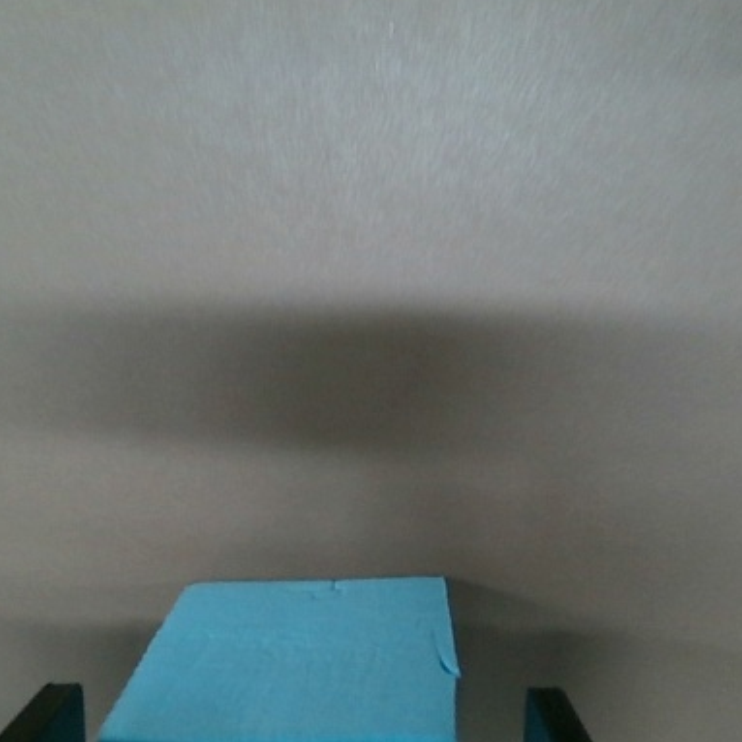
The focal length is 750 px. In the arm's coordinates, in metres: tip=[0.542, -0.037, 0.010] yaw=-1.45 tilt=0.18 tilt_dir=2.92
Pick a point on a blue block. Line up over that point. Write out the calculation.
Blue block: at (278, 741)
Spot straight below the gripper: (307, 705)
Offset right in the image ≈ 0.000 m
Offset up in the image ≈ 0.018 m, ignoring height (the point only appears below the landing spot because of the viewpoint)
Image right, in the arm's axes = (cos(yaw), sin(yaw)) = (cos(-1.45), sin(-1.45)) = (0.121, -0.993)
Image up, in the arm's axes = (-sin(yaw), cos(yaw)) = (0.993, 0.121)
Move = offset right × image right + offset up × image up = 0.000 × (0.121, -0.993) + 0.018 × (0.993, 0.121) = (0.018, 0.002) m
New position = tip + move = (0.542, -0.037) + (0.018, 0.002) = (0.560, -0.035) m
Length of the move = √(0.018² + 0.002²) = 0.018 m
Lined up before moving (within 0.02 m)? 0.018 < 0.02, so yes
